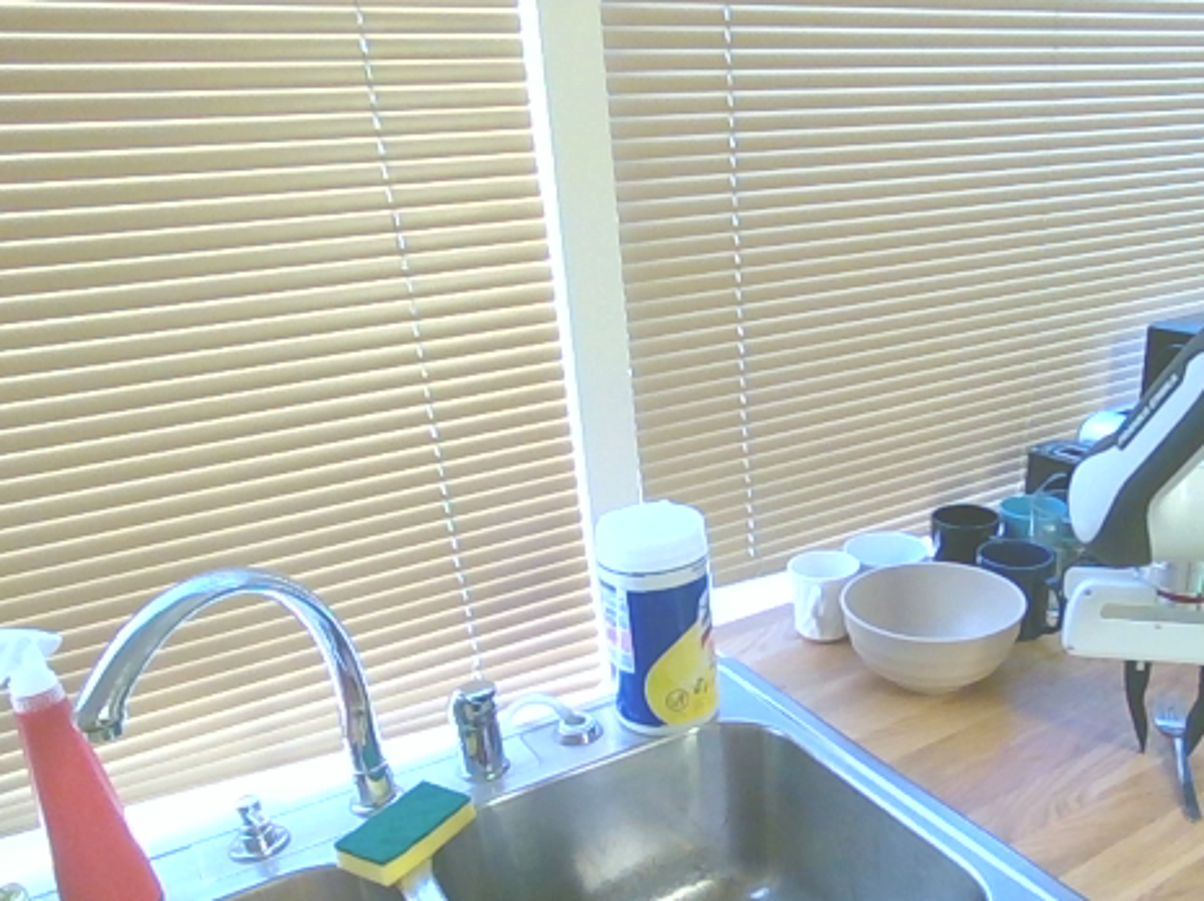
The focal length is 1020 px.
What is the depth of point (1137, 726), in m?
0.934
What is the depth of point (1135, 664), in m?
0.913
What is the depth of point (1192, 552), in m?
0.743
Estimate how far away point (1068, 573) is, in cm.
90.8
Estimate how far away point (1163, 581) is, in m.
0.854
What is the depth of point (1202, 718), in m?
0.915
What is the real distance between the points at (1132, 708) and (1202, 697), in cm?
5.9
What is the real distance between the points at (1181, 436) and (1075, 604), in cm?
28.7
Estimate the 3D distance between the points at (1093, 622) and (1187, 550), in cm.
17.3
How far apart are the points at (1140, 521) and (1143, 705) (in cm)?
27.0
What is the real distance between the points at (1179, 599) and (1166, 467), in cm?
23.8
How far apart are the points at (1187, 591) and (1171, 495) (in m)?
0.159
